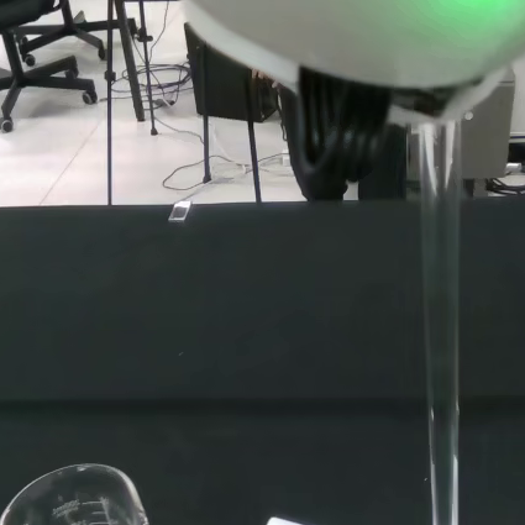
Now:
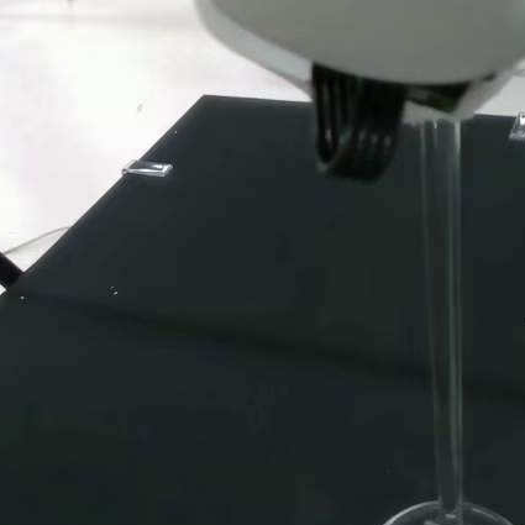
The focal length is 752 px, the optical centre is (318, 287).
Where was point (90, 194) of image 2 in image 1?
out of view
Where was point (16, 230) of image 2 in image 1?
out of view
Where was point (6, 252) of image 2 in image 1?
out of view
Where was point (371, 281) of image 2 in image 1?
[46, 345]
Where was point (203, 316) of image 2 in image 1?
out of view
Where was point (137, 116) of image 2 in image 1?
out of view
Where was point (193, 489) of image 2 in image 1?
out of view
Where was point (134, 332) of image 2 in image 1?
out of view
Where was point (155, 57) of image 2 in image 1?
out of view
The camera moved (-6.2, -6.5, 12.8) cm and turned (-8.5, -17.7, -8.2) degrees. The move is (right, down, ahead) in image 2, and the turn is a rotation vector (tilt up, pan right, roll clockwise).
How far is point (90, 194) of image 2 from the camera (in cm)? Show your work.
Same point in image 1: out of view, so can't triangulate
Depth ≈ 207.2 cm
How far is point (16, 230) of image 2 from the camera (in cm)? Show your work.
Same point in image 1: out of view, so can't triangulate
Depth ≈ 197.5 cm
